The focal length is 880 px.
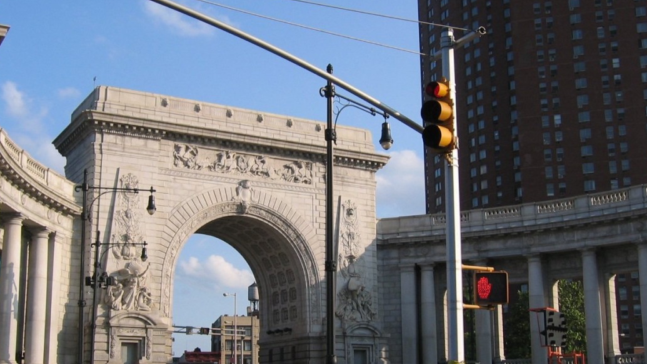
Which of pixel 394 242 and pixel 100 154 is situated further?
pixel 394 242

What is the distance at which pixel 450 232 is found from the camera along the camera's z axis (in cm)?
1513

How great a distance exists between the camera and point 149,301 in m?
55.1

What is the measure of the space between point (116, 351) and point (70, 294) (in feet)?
15.4

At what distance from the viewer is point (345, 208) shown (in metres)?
64.2

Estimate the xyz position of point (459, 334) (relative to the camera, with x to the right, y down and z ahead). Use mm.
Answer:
(2264, 2540, 14611)

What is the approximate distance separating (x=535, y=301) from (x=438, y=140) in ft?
157

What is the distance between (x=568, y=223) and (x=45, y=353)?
33.7 metres

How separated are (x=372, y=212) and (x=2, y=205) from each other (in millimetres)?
29497

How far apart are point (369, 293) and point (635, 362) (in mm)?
18844

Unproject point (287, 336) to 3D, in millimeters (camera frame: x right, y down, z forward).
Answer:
(-2649, 11262, 64056)

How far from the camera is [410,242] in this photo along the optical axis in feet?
213

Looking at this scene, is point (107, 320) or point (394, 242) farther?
point (394, 242)

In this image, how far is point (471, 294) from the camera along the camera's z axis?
626 inches

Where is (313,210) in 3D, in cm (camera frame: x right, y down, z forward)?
(-72, 206, 6358)

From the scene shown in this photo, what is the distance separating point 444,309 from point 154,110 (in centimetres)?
2589

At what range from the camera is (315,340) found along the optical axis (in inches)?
2397

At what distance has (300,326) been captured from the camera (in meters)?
62.5

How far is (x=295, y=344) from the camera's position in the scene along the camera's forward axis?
206ft

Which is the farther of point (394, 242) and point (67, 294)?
point (394, 242)

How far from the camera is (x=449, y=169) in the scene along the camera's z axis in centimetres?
1520
